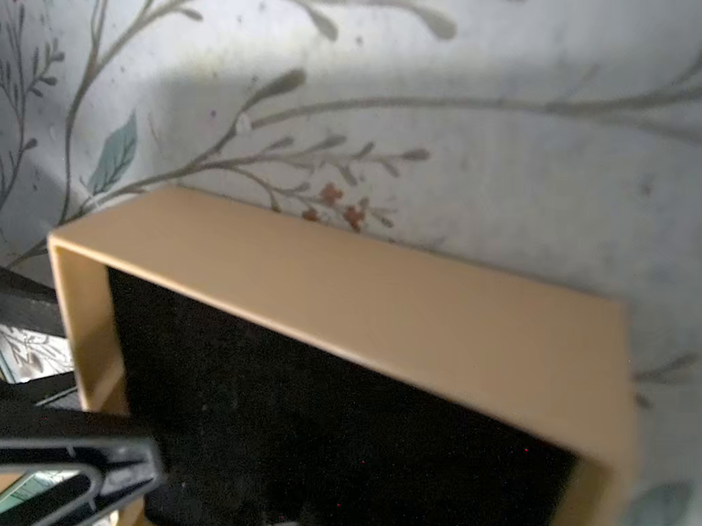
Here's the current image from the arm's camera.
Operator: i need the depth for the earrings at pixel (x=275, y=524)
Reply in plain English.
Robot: Looks like 3.6 inches.
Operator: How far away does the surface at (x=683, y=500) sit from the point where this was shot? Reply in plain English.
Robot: Looks like 3.1 inches.
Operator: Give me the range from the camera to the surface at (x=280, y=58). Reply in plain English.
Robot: About 3.2 inches from the camera.
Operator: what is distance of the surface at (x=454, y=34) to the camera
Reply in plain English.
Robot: 2.7 inches.
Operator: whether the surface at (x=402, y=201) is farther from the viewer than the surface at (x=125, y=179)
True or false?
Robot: false
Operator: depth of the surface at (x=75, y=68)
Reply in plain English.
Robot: Close to 3.9 inches.
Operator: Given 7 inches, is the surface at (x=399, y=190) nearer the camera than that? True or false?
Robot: true
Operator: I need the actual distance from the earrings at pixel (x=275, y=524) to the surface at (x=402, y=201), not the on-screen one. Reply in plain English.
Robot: Straight line: 2.5 inches.
